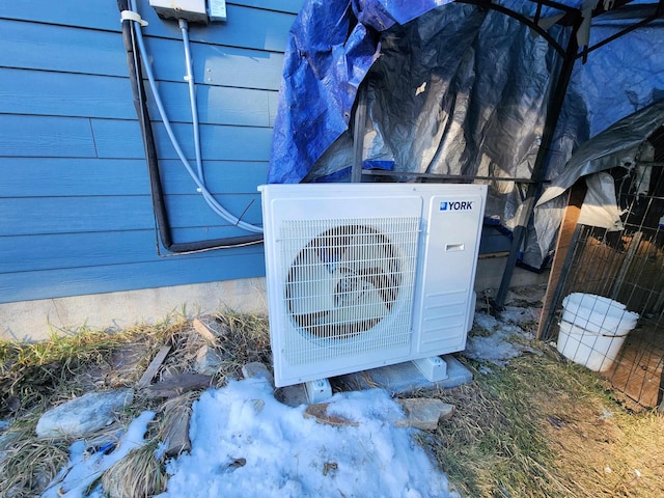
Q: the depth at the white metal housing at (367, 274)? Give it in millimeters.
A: 1290 mm
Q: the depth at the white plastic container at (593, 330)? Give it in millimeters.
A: 1726 mm
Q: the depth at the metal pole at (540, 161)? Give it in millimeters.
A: 2012 mm
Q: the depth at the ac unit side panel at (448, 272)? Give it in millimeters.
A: 1405 mm
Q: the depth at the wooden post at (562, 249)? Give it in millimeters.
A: 1892 mm
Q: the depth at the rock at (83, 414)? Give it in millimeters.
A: 1325 mm
